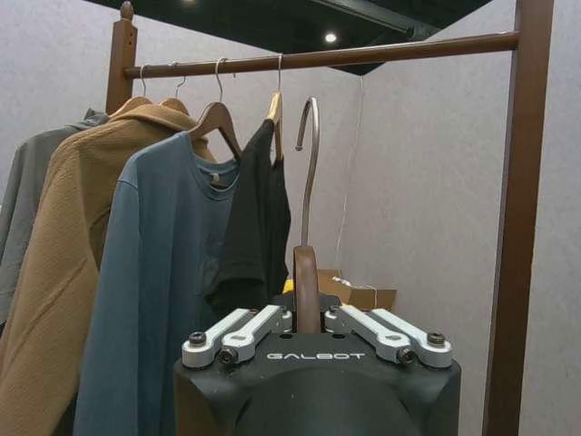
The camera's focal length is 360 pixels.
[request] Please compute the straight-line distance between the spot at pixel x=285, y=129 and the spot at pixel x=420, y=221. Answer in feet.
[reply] 3.5
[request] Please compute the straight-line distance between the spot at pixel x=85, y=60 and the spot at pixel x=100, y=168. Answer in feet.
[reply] 5.8
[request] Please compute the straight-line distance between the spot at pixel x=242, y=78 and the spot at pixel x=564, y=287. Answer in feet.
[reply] 6.0
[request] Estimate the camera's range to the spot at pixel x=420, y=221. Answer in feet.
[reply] 5.5
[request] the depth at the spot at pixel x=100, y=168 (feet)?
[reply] 1.8
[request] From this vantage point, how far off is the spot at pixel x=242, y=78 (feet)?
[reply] 6.9
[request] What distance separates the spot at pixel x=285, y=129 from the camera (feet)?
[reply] 7.6
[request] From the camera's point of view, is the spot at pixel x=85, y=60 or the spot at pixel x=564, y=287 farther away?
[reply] spot at pixel x=85, y=60
